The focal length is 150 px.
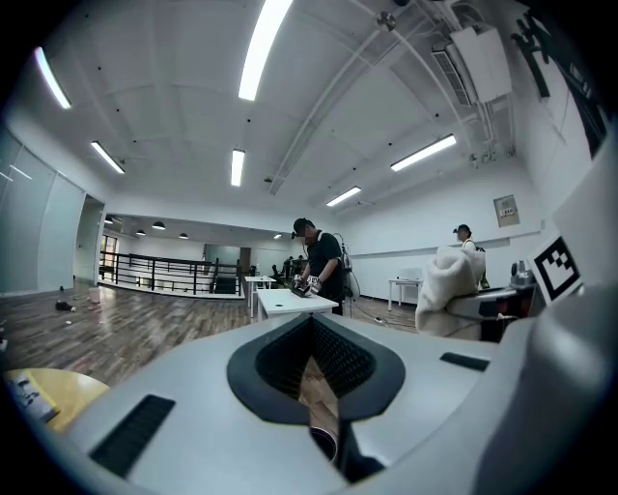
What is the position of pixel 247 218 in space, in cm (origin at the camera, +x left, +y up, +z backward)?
(191.4, 81.6, -425.2)

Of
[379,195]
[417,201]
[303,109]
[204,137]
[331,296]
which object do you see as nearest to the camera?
[331,296]

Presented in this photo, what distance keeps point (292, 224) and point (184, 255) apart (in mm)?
4562

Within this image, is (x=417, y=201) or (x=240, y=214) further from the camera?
(x=240, y=214)

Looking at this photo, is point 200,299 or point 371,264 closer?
point 200,299

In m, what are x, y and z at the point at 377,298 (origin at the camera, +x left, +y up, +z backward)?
(-2.154, -1.697, -4.283)

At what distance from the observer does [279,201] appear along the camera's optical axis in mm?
4837

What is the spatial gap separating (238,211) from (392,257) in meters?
4.831

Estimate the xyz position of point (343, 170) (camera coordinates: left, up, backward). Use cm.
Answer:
(-86.2, 193.3, -347.4)

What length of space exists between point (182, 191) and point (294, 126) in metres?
3.662

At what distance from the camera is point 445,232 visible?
2.583 metres

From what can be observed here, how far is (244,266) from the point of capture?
5.194 meters

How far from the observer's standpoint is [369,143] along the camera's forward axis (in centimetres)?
251.4

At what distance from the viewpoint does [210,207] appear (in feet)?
12.262

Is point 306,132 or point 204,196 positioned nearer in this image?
point 306,132

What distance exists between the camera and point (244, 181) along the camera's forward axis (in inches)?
158.35

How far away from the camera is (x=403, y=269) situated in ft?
9.739

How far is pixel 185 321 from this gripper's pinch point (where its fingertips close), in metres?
3.027

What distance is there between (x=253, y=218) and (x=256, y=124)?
106.06 inches

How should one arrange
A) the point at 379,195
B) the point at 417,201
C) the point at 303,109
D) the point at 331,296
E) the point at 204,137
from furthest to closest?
the point at 379,195, the point at 417,201, the point at 204,137, the point at 303,109, the point at 331,296

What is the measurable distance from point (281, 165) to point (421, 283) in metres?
4.241

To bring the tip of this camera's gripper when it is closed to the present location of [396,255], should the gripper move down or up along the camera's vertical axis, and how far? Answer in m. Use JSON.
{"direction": "down", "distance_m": 0.243}

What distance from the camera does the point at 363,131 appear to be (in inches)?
88.30

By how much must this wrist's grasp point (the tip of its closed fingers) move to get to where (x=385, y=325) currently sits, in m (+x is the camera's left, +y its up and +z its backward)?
(-1.381, -1.412, -2.189)

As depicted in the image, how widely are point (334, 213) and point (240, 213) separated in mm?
3529

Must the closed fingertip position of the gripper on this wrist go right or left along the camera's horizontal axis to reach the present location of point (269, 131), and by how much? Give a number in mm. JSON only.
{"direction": "left", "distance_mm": 796}

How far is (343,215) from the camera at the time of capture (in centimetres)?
575.7
